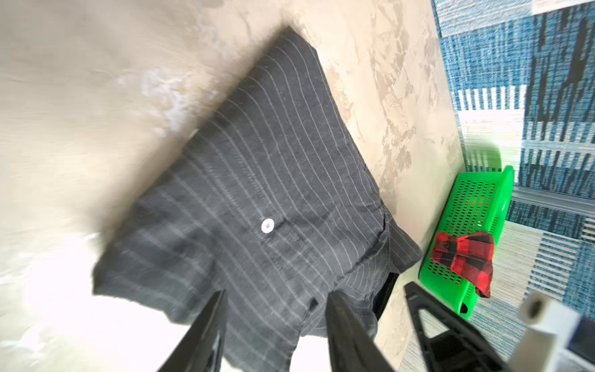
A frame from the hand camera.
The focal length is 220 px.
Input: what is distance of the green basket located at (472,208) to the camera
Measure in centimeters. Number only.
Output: 59.4
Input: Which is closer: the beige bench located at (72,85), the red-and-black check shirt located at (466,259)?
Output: beige bench
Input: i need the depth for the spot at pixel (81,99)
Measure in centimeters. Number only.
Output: 11.3
